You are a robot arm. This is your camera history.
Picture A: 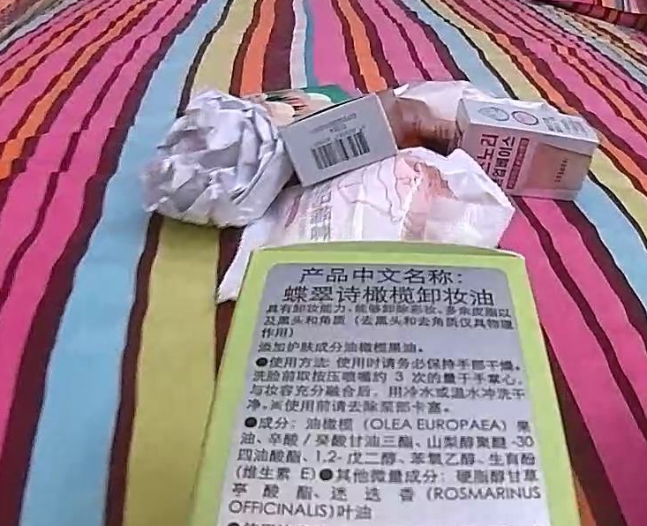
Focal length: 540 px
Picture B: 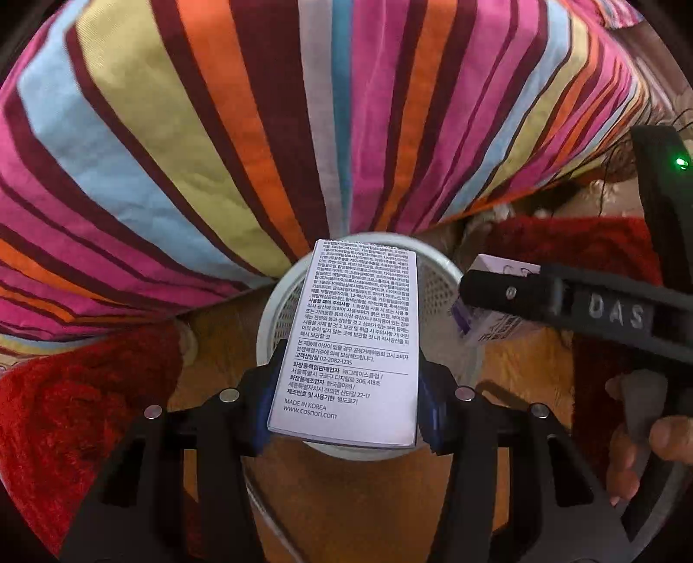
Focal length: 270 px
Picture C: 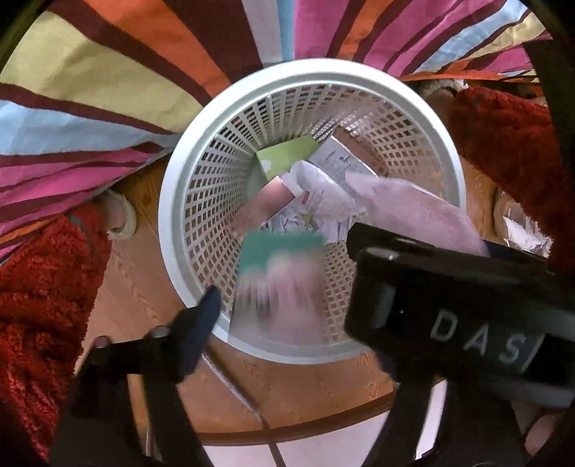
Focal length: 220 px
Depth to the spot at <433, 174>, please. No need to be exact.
16 centimeters

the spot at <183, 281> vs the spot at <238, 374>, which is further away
the spot at <238, 374>

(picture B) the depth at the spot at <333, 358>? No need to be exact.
8 centimeters

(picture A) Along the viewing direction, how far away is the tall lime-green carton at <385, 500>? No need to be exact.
6 centimeters

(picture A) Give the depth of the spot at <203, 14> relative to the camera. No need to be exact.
59 centimeters

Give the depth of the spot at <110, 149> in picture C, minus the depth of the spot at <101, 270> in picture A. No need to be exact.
-13 centimeters

